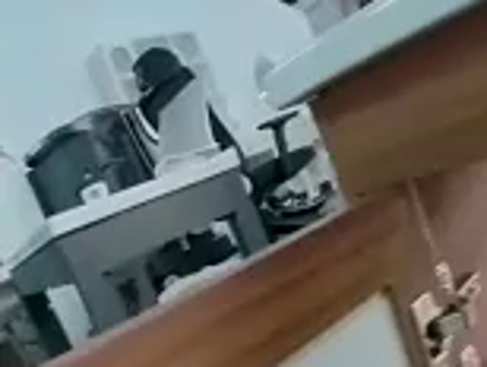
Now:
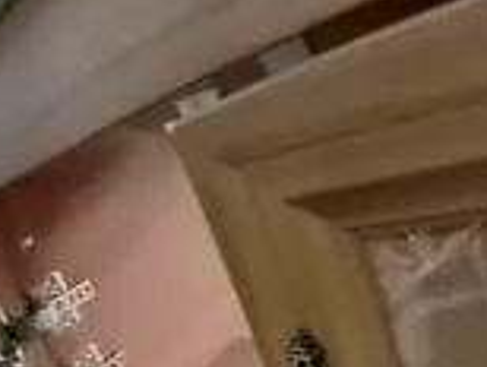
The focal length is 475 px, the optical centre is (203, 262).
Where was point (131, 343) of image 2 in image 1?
out of view
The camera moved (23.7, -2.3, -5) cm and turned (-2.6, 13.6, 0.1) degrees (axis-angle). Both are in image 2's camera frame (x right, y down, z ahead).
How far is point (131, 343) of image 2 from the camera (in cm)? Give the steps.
In image 1: out of view, so can't triangulate
Depth: about 48.7 cm
